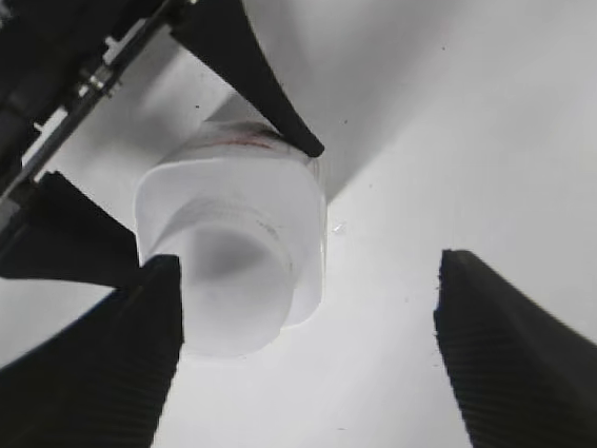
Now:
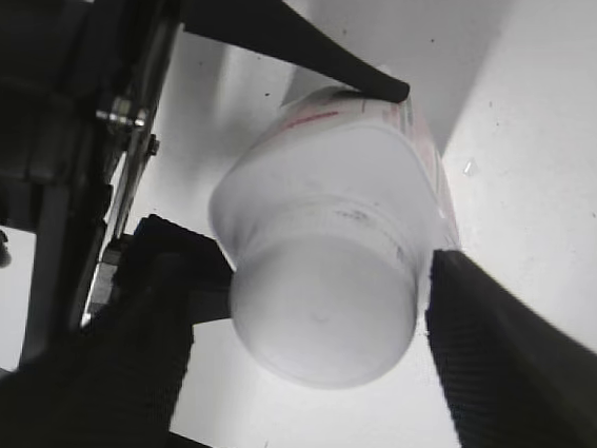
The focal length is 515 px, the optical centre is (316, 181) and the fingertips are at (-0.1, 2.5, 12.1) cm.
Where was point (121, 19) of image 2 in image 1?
[128, 2]
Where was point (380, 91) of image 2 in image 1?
[303, 143]
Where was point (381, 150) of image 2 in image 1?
[300, 185]
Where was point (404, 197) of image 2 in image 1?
[304, 227]
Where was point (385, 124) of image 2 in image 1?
[306, 170]
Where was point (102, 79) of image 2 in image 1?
[93, 45]
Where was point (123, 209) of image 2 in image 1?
[48, 158]
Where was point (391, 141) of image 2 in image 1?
[307, 184]
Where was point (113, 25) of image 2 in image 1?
[120, 5]
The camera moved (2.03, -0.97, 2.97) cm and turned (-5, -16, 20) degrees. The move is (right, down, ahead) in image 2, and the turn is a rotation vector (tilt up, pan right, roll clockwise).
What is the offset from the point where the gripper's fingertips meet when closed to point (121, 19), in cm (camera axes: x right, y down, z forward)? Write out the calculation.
Same point in image 1: (128, 2)
Lens distortion: small
Corrected for the turn = (128, 2) rotated by (5, 16, -20) degrees = (220, 15)
Disparity in x = 220 - 121 = 99 px
Pixels from centre = 220 - 316 = -96 px
Depth = (focal length · move right - pixels from centre · move ahead) / disparity = (515 · 2.03 - (-96) · 2.97) / 99 = (1045.45 - (-285.12)) / 99 = 1330.57 / 99 = 13.4 cm
Right of the camera = (x - centre x) · depth / focal length = (121 - 316) · 13.4 / 515 = -5.1 cm
Down from the camera = (y - centre y) · depth / focal length = (19 - 181) · 13.4 / 515 = -4.2 cm
From the fingertips = (right, down, depth) - fingertips = (-5.1, -4.2, 13.4) - (-0.1, 2.5, 12.1) = (-5.0, -6.7, 1.3) cm
Between the fingers? no
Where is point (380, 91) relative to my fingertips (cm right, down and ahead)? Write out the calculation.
Same point in image 1: (303, 143)
Lens distortion: small
Corrected for the turn = (303, 143) rotated by (5, 16, -20) degrees = (426, 78)
Disparity in x = 426 - 380 = 46 px
Pixels from centre = 426 - 316 = 110 px
Depth = (focal length · move right - pixels from centre · move ahead) / disparity = (515 · 2.03 - 110 · 2.97) / 46 = (1045.45 - 326.7) / 46 = 718.75 / 46 = 15.6 cm
Right of the camera = (x - centre x) · depth / focal length = (380 - 316) · 15.6 / 515 = 1.9 cm
Down from the camera = (y - centre y) · depth / focal length = (91 - 181) · 15.6 / 515 = -2.7 cm
From the fingertips = (right, down, depth) - fingertips = (1.9, -2.7, 15.6) - (-0.1, 2.5, 12.1) = (2.0, -5.2, 3.5) cm
Between the fingers? no
